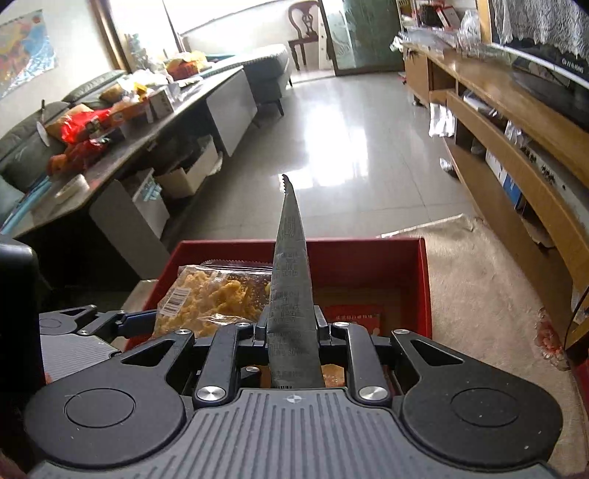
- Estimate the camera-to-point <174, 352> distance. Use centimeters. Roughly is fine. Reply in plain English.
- Somewhere near 7 cm.
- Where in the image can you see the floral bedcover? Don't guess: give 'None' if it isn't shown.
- None
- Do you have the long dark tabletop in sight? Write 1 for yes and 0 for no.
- 1
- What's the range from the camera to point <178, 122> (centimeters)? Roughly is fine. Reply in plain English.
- I'd say 82 cm.
